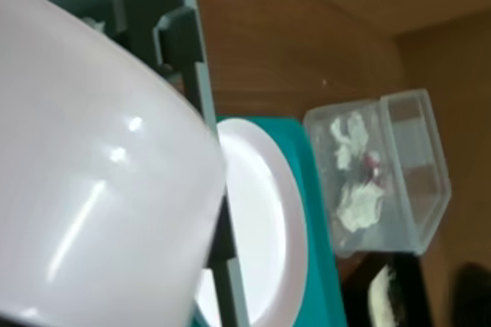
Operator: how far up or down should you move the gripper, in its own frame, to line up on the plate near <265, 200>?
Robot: 19.3 centimetres down
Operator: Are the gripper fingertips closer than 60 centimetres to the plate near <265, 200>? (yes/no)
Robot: Yes
